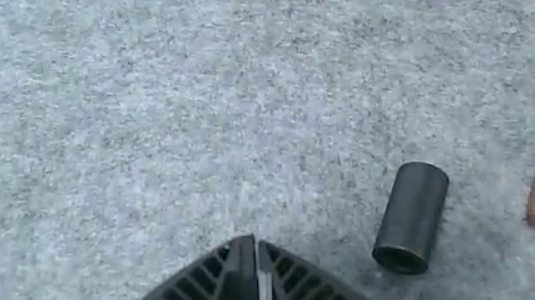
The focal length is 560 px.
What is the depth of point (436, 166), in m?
0.209
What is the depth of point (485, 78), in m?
0.232
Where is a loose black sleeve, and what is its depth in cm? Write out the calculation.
Location: (412, 218)
Endpoints: (396, 273), (429, 164)
Size in pixels = sqrt((429 - 396)**2 + (273 - 164)**2) = 114 px
Physical size ~ 3.8 cm
Depth = focal length * physical size / size in pixels = 560 * 3.8 / 114 = 18.7 cm
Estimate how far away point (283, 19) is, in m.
0.249
